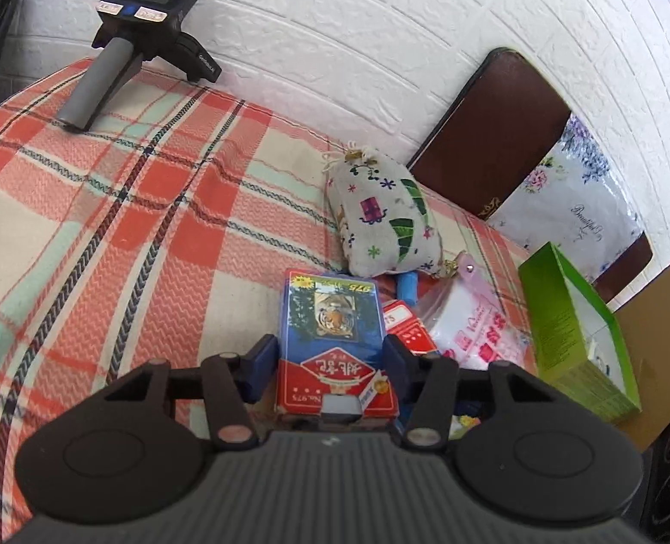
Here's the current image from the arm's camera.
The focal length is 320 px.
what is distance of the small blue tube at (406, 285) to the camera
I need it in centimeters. approx. 25.1 centimeters
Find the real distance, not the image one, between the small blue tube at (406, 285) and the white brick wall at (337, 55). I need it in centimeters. approx. 28.7 centimeters
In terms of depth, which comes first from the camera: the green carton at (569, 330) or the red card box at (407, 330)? the red card box
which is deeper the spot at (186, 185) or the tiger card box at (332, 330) the spot at (186, 185)
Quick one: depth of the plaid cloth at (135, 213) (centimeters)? approx. 17.5 centimeters
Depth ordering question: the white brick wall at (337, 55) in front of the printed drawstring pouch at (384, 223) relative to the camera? no
